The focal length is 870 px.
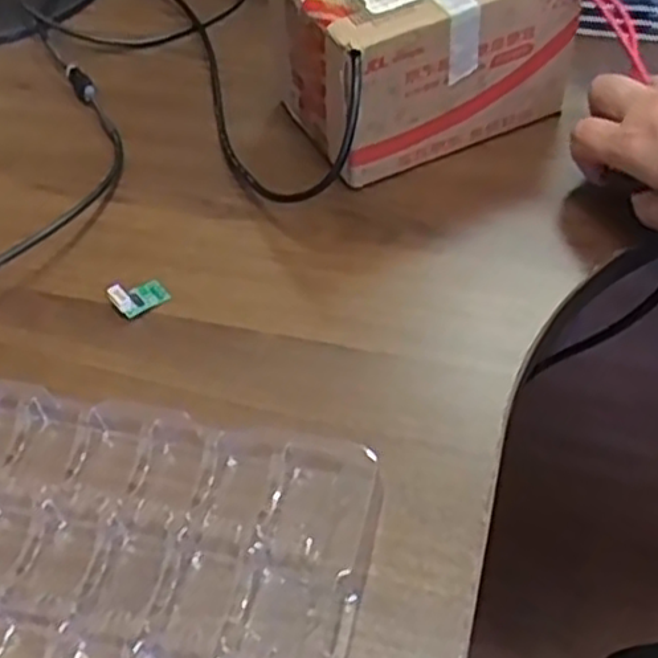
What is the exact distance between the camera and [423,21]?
0.422 m

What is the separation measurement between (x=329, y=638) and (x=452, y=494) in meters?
0.080

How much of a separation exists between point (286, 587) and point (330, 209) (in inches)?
8.66

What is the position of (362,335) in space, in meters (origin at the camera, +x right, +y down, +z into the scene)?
(0.016, 0.003, 0.421)

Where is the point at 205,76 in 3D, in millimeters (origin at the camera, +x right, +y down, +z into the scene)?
(-80, -165, 559)

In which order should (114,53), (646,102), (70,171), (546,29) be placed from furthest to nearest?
(114,53)
(70,171)
(546,29)
(646,102)

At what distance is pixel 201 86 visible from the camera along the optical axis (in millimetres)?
551

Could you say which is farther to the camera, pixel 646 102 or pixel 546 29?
pixel 546 29

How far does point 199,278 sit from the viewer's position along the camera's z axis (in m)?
0.454

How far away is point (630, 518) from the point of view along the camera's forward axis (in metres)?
1.152

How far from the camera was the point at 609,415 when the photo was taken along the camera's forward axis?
1230 mm

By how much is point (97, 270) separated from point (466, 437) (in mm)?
215

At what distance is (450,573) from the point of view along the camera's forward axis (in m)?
0.342

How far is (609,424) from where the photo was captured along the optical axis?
1225 millimetres

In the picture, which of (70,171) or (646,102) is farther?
(70,171)

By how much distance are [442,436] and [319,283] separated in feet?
0.342

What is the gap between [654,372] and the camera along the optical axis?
126.3cm

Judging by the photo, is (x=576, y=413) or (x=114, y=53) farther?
(x=576, y=413)

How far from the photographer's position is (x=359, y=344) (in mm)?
419

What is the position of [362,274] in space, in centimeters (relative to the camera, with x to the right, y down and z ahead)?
(1.7, -2.8, 44.1)

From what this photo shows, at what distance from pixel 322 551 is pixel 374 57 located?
0.776 ft

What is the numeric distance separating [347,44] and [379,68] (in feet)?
0.078

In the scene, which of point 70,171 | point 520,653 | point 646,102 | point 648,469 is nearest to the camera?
point 646,102
